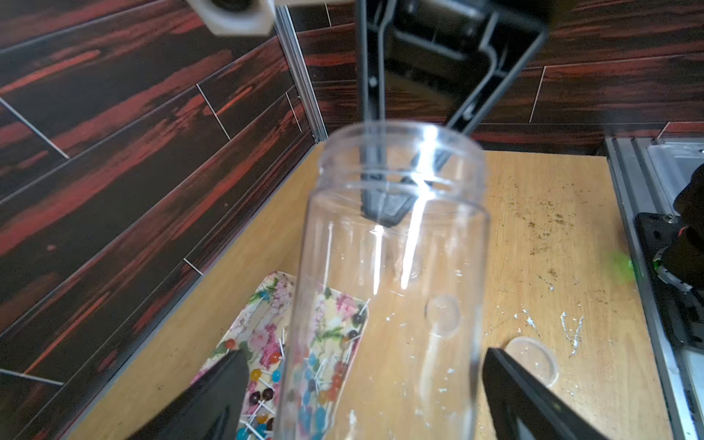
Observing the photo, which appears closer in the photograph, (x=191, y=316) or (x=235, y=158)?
(x=191, y=316)

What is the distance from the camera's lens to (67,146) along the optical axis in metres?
0.328

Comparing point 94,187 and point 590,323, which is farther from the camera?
point 94,187

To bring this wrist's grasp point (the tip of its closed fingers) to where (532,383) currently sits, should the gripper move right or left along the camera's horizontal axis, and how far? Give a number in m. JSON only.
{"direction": "right", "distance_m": 0.045}

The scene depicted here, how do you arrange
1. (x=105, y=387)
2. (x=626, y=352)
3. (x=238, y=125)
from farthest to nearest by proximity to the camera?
(x=238, y=125) > (x=105, y=387) > (x=626, y=352)

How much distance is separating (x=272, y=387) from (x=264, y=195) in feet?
1.409

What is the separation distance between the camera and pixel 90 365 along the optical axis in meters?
0.382

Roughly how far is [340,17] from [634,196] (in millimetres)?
663

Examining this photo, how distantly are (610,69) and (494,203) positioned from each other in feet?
0.996

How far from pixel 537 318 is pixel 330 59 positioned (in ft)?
2.203

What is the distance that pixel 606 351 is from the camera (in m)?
0.295

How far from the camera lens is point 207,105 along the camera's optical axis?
48.0cm

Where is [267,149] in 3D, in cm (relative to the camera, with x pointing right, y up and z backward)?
(-23.7, 17.5, -62.8)

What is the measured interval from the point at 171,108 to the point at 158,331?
0.371 meters

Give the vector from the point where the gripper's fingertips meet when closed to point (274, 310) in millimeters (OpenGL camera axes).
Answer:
(-146, -88, -319)

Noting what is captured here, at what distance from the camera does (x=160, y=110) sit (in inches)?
16.26

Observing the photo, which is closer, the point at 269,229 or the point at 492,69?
the point at 492,69

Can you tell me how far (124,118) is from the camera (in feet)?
1.228

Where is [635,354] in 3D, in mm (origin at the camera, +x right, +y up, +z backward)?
(323, -145, -289)

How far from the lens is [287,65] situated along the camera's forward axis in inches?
25.51

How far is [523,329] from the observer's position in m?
0.329

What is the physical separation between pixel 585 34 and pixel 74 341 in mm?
944

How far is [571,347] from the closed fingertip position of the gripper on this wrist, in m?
0.347

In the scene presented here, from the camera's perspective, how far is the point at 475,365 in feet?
0.266

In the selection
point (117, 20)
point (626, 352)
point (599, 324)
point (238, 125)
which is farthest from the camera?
point (238, 125)

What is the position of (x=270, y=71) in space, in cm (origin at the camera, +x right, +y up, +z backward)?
(-22.0, 34.6, -60.0)

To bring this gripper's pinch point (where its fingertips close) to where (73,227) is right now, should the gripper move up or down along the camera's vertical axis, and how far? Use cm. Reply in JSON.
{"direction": "up", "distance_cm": 4.5}
